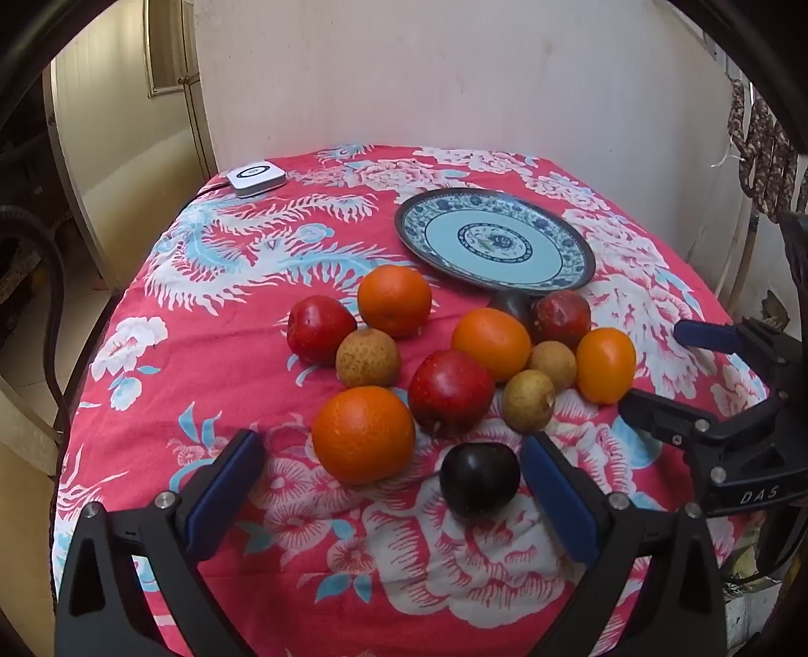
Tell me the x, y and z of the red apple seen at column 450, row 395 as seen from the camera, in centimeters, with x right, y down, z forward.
(2.0, 1.7, 10.1)
